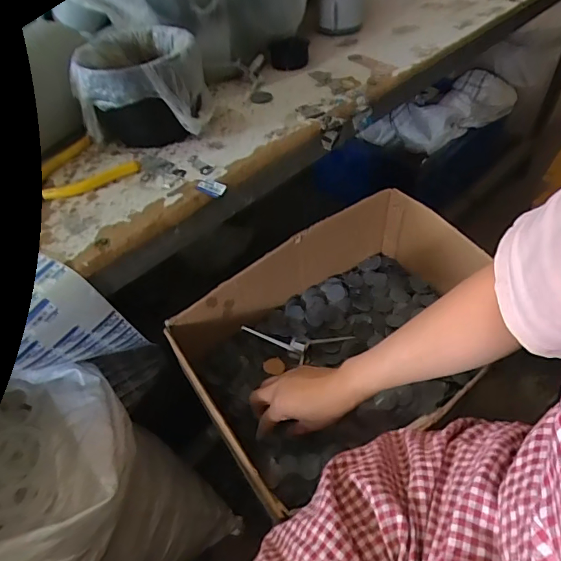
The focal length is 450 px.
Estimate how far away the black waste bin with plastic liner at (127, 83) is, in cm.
60.7
